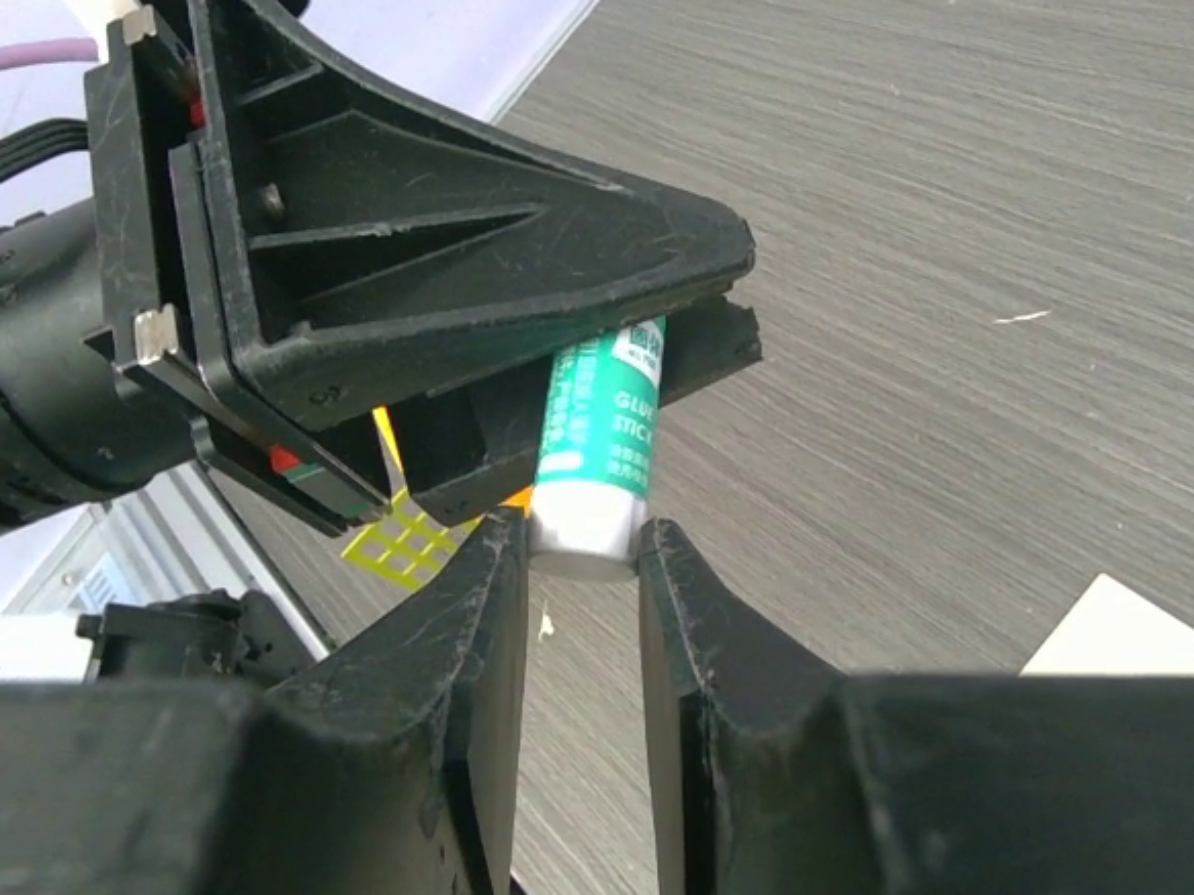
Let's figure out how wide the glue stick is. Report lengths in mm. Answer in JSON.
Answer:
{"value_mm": 17}
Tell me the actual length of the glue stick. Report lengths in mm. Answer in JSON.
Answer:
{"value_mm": 40}
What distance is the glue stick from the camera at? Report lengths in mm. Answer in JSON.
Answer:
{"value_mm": 143}
